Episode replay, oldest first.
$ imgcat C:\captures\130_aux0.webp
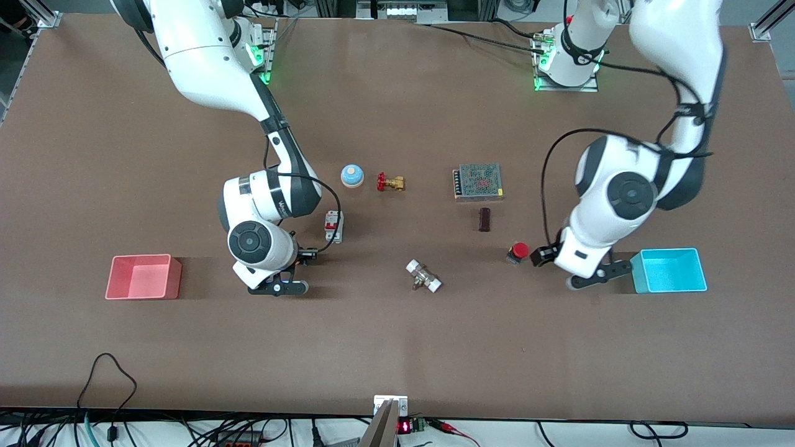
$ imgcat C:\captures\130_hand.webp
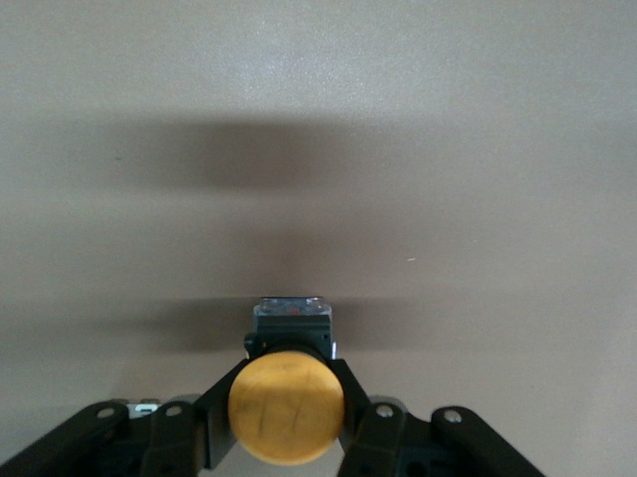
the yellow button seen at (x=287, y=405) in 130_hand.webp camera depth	12.0cm
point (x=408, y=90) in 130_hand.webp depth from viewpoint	17.4cm
